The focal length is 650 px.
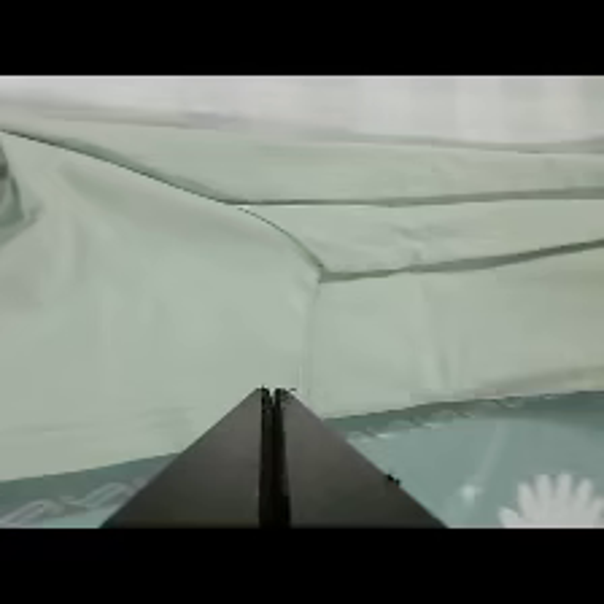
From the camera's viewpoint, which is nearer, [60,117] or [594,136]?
[60,117]

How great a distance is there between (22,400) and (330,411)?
0.164 m

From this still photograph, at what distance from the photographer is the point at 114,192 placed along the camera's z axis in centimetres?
32.8

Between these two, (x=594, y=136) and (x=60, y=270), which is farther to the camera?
(x=594, y=136)

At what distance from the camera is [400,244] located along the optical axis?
0.399 metres

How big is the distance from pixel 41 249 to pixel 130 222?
46 millimetres

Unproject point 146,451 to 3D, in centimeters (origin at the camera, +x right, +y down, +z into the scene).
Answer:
(-6.7, 7.0, 32.5)

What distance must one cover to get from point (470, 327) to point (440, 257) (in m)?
0.049

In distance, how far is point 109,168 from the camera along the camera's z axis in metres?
0.328

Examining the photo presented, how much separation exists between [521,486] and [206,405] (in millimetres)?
225

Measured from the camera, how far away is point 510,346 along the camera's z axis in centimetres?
43.0

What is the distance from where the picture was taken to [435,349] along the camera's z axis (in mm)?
404

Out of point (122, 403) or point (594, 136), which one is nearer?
point (122, 403)

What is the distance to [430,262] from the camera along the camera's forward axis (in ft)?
1.337

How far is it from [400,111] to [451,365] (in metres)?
0.163

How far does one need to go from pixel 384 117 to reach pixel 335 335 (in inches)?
5.56

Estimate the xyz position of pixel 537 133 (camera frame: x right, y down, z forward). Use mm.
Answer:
(181, -126, 456)

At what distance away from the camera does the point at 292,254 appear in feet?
1.207

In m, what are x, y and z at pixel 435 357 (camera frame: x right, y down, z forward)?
(0.096, 0.028, 0.404)

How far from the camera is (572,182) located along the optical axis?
0.467 meters

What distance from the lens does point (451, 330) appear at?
41.1cm
